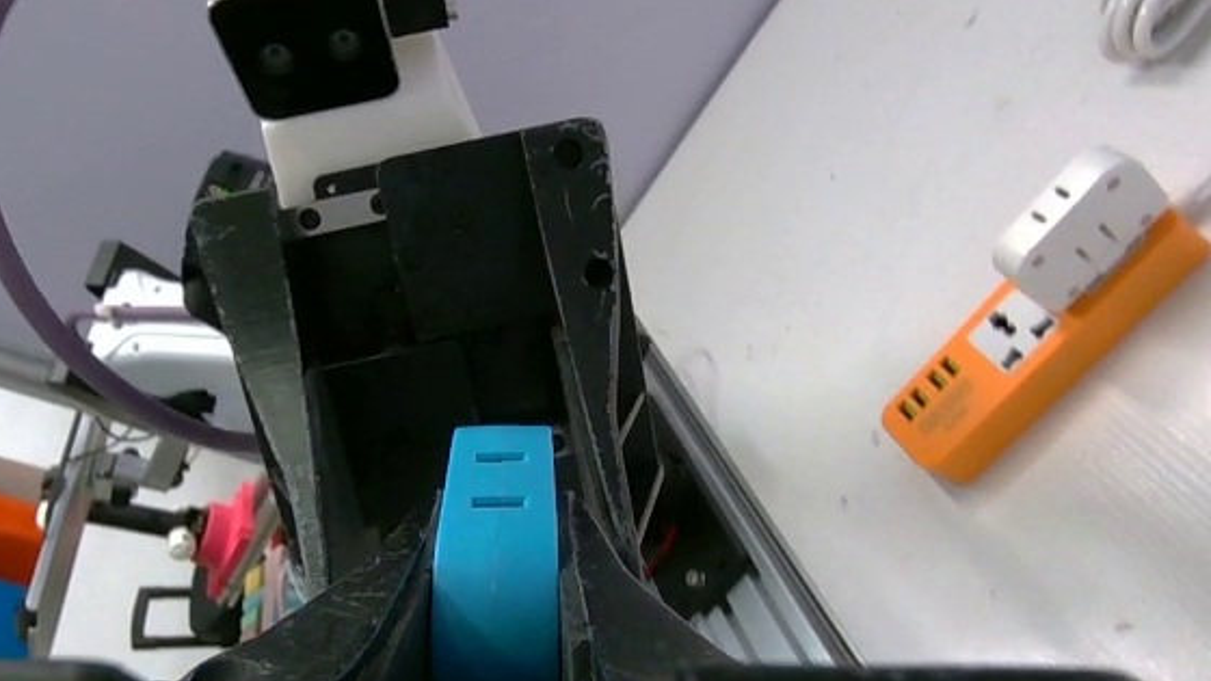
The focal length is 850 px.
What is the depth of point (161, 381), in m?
0.477
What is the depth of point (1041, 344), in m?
0.400
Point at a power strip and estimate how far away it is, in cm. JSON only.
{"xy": [1017, 357], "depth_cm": 40.8}
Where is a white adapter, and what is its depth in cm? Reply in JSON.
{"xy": [1097, 208], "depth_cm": 35.3}
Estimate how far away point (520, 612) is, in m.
0.106
